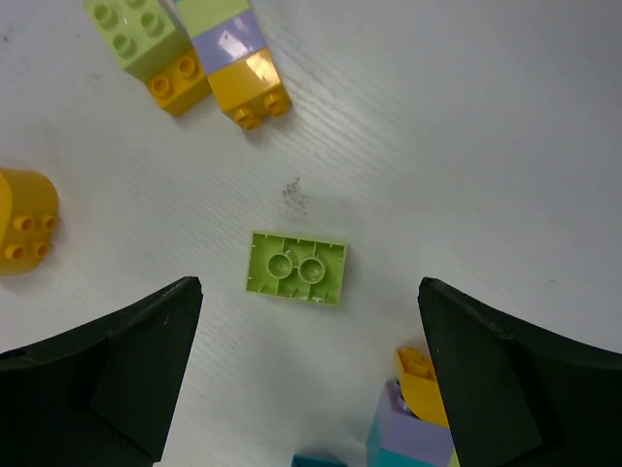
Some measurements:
Ranking the objects by how close they appear to the image's bottom edge, closest first, does the lime-green rectangular brick at pixel (201, 15) rank above the lime green lego at pixel (294, 268)?
A. yes B. no
Answer: B
What sign is the lime-green rectangular brick at pixel (201, 15)'s horizontal offset from centre if rightward counts as positive, positive or negative?
A. positive B. negative
Answer: B
